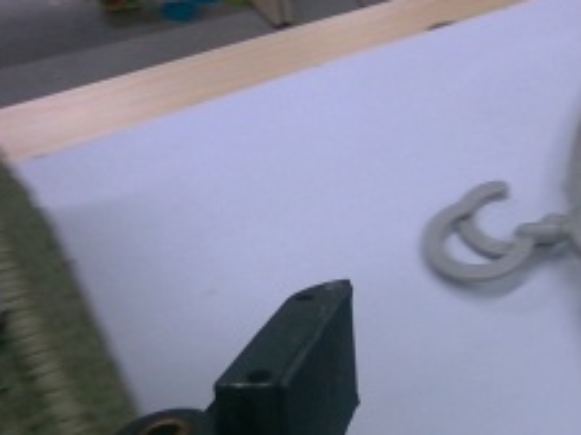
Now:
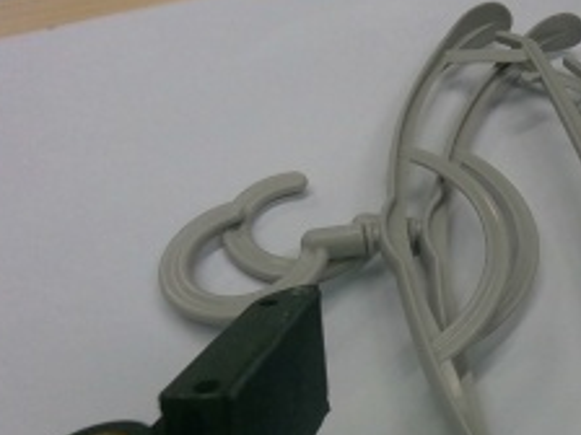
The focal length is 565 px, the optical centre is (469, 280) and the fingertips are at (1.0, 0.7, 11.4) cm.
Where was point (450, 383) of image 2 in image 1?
out of view
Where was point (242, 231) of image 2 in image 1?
[469, 222]
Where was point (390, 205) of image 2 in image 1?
[575, 207]
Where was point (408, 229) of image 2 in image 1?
out of view
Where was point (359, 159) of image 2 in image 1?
[542, 171]
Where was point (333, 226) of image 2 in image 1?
[535, 221]
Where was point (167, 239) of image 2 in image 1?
[420, 225]
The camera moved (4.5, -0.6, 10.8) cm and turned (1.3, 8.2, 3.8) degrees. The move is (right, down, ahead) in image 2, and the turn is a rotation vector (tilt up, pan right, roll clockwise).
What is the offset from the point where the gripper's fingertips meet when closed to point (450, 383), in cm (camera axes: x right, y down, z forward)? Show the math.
Match in image 1: out of view, so can't triangulate
Estimated depth ≈ 20.4 cm
Right of the camera = (x − centre x) × depth / focal length = (450 − 469) × 20.4 / 565 = -0.7 cm
Down from the camera = (y − centre y) × depth / focal length = (383 − 280) × 20.4 / 565 = 3.7 cm
Offset = (right, down, depth) − fingertips = (-0.7, 3.7, 20.4) − (1.0, 0.7, 11.4) = (-1.7, 3.0, 9.0) cm
Between the fingers? no
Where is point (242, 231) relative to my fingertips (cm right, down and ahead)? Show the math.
Match in image 1: (469, 222)
Lens distortion: small
Without the rotation = (469, 222) rotated by (-1.3, -8.2, -3.8) degrees = (384, 237)
Parallax in x = 384 − 242 = 142 px
Pixels from centre = 384 − 469 = -85 px
Depth = (focal length × move right − pixels from centre × move ahead) / parallax = (565 × 4.5 − (-85) × 10.8) / 142 = (2542.5 − (-918)) / 142 = 3460.5 / 142 = 24.4 cm
Right of the camera = (x − centre x) × depth / focal length = (242 − 469) × 24.4 / 565 = -9.8 cm
Down from the camera = (y − centre y) × depth / focal length = (231 − 280) × 24.4 / 565 = -2.1 cm
Offset = (right, down, depth) − fingertips = (-9.8, -2.1, 24.4) − (1.0, 0.7, 11.4) = (-10.8, -2.8, 13.0) cm
Between the fingers? no
